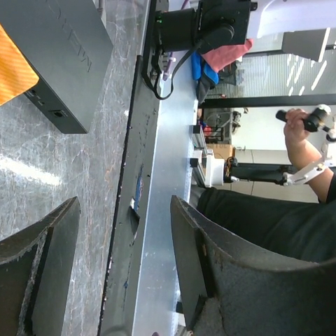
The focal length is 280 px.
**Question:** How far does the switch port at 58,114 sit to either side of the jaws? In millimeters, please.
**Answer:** About 50 mm left, I think.

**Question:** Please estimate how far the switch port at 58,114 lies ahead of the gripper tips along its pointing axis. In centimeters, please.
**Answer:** The switch port at 58,114 is 8.5 cm ahead.

